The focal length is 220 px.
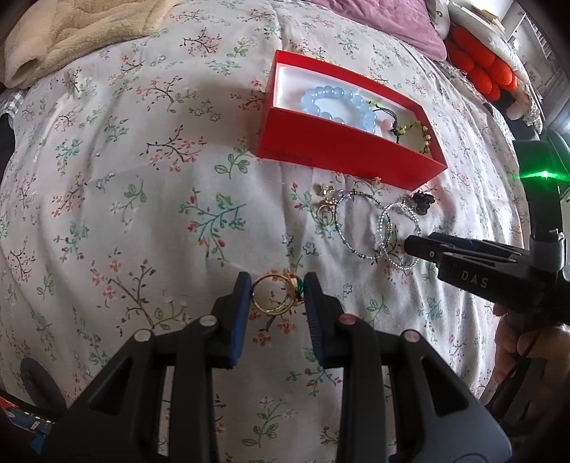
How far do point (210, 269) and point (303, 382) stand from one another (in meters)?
0.102

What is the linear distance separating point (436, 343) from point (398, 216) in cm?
13.9

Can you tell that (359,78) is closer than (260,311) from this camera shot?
No

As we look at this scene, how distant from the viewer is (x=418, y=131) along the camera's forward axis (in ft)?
0.620

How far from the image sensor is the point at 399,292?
0.167m

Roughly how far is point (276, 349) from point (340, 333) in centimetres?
7.0

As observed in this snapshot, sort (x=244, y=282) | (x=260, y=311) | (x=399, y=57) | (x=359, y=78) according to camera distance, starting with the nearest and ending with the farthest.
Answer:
(x=244, y=282) < (x=260, y=311) < (x=359, y=78) < (x=399, y=57)

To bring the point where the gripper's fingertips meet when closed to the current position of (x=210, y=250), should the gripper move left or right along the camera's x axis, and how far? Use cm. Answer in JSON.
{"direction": "left", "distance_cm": 4.5}

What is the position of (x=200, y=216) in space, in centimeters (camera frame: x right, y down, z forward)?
(-5.3, -0.6, 14.9)

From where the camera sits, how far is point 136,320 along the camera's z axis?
0.116 metres

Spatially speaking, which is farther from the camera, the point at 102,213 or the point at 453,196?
the point at 453,196

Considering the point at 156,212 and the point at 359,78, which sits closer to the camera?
the point at 156,212

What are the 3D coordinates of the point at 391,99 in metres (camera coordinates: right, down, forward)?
(0.132, -0.142, 0.196)

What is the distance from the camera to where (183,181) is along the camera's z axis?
0.154 m

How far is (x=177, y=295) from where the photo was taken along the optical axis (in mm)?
131

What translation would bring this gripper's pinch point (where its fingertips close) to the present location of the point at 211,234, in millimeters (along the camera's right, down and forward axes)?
(-45, -28, 17)

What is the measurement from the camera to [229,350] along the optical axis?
68mm

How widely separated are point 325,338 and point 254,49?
32.8cm

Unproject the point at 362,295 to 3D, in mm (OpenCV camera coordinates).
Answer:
(70, 57, 161)

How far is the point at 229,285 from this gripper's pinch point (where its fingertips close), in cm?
3.2

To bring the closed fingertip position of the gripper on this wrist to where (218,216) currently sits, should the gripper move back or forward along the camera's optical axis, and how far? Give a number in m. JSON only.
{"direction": "forward", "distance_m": 0.021}

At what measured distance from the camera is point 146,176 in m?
0.151

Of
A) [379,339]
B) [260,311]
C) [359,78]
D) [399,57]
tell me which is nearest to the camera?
[379,339]

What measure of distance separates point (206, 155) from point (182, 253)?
80 mm

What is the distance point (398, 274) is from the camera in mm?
172

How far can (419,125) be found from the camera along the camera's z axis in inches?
7.49

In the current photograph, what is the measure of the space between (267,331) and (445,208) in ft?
0.814
